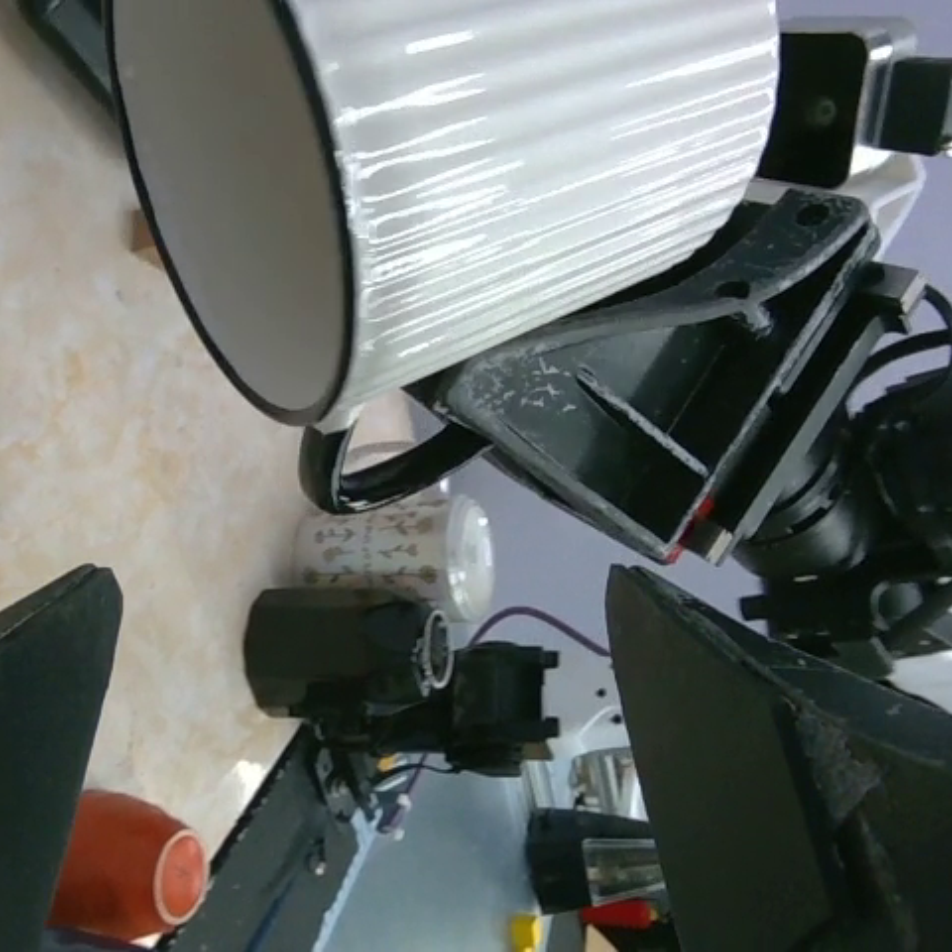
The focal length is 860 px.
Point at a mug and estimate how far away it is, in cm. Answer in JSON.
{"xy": [496, 179], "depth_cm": 12.1}
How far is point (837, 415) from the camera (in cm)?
25.9
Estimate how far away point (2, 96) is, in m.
0.390
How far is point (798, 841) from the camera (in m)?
0.084
